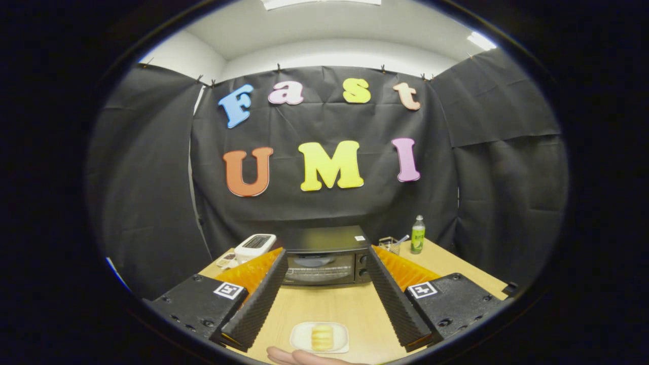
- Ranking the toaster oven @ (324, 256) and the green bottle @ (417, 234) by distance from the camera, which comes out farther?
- That's the green bottle.
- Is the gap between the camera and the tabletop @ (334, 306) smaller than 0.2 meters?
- nope
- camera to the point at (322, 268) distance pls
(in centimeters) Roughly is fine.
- That's 46 centimeters.
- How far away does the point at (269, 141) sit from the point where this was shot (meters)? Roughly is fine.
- Estimated at 0.90 meters.
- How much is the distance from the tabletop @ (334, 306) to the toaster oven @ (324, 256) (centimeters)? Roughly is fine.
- roughly 20 centimeters
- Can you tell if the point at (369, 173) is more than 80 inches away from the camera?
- nope
